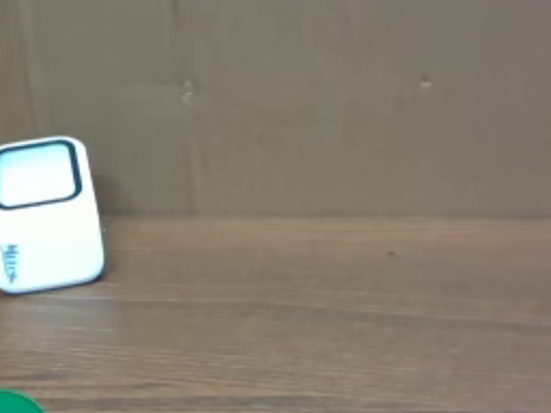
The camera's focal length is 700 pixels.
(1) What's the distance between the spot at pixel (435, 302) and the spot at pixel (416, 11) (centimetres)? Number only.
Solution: 22.3
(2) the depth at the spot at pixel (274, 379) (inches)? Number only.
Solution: 16.6
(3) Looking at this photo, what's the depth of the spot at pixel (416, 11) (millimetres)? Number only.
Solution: 572
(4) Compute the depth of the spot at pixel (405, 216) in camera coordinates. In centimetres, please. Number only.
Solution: 63.6
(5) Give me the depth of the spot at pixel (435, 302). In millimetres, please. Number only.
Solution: 505
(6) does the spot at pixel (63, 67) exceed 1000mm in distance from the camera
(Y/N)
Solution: N.
